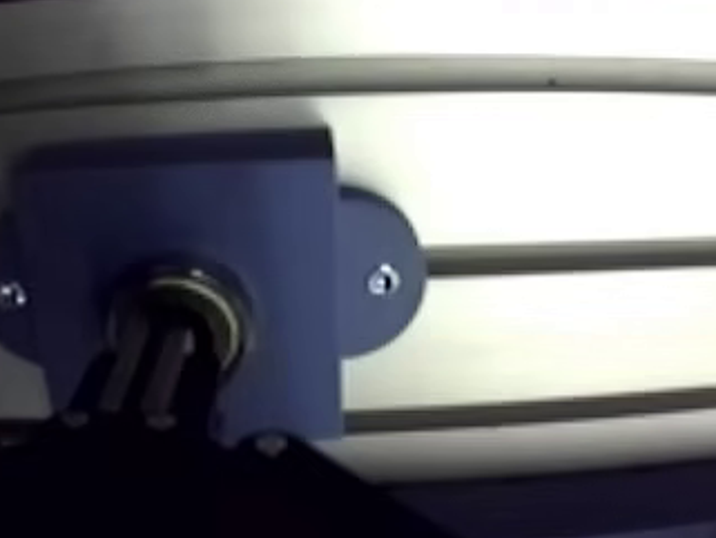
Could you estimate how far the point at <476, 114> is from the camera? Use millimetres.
208 millimetres

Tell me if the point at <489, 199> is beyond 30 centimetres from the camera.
No

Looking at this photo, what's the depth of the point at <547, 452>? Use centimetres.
25.4 centimetres

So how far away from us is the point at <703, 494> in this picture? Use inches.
9.6 inches

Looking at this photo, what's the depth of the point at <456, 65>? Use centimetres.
20.7 centimetres

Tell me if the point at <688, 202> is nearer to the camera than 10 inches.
Yes

